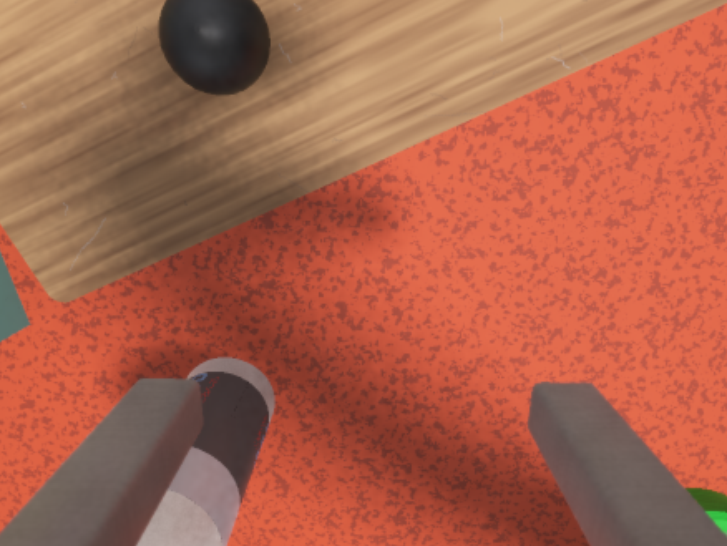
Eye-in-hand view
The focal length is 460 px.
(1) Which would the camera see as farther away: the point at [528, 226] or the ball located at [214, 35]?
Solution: point at [528, 226]
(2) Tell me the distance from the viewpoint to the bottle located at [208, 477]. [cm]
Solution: 17.9
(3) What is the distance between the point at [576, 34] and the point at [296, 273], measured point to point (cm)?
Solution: 17.0
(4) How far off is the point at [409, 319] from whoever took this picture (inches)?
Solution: 9.6
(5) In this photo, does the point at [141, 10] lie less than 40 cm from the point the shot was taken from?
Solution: yes
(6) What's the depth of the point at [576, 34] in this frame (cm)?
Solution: 20.0
